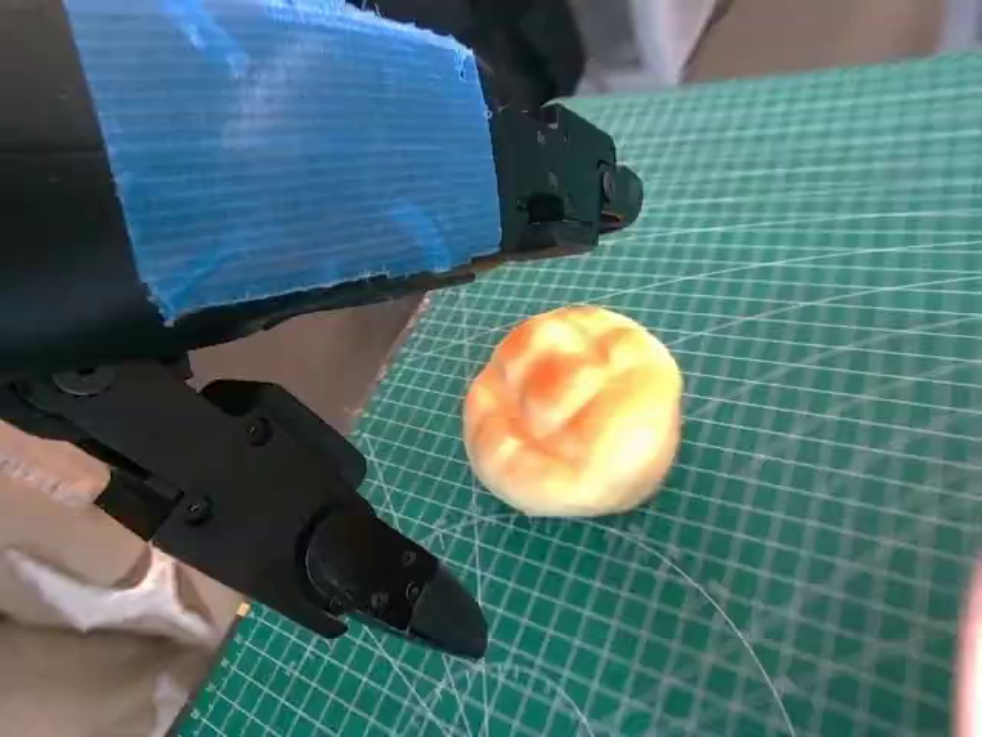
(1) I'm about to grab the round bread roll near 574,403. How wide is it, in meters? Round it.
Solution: 0.07 m
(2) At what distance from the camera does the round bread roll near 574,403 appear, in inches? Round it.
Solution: 7 in
